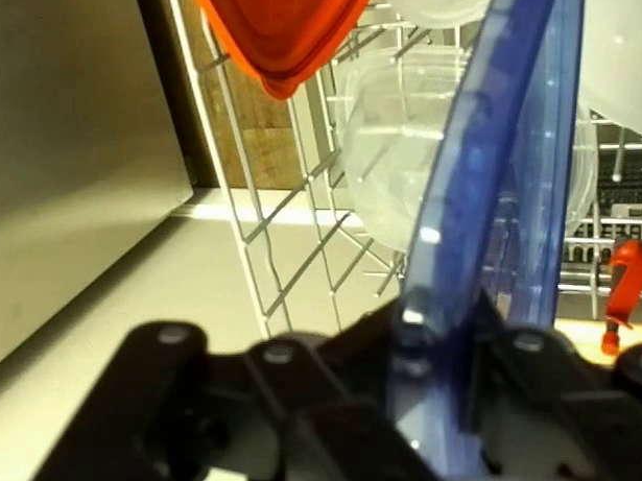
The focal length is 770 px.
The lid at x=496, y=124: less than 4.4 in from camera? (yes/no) No
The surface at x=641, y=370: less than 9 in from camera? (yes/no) Yes
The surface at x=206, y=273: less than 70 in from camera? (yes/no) Yes
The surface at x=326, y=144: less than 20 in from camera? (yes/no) No
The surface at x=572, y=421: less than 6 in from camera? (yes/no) Yes
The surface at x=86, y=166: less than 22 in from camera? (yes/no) No
